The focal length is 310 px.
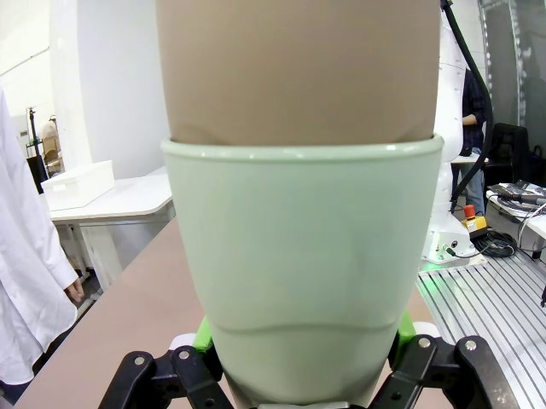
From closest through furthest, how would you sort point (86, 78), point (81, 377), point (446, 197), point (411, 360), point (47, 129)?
point (411, 360) < point (81, 377) < point (446, 197) < point (86, 78) < point (47, 129)

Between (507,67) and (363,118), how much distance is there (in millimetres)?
4020

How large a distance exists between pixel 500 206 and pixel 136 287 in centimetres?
113.4

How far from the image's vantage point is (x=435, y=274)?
742 millimetres

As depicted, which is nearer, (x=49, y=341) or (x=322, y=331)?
(x=322, y=331)

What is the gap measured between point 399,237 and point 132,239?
7.942ft

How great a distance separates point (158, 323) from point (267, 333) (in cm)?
46.3

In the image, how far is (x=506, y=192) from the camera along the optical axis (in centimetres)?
92.9

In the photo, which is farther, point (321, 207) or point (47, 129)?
point (47, 129)

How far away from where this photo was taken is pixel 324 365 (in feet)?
0.27

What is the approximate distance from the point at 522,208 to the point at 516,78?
113.56 inches

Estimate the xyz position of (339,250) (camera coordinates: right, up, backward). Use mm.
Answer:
(14, -9, -66)

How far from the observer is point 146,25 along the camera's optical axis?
2340 millimetres

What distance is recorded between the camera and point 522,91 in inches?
94.95

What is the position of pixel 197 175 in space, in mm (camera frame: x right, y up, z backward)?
(-16, 7, -64)

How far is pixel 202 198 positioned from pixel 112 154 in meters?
2.23

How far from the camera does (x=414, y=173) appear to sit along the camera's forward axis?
62 millimetres

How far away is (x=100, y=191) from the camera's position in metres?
1.36

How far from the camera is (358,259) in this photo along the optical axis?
0.07 metres

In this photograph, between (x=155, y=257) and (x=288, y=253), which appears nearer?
(x=288, y=253)

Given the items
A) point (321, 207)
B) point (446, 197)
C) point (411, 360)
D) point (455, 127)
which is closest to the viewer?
point (321, 207)

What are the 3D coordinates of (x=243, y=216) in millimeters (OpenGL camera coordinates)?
(-6, -1, -64)

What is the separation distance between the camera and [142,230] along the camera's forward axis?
7.717 ft
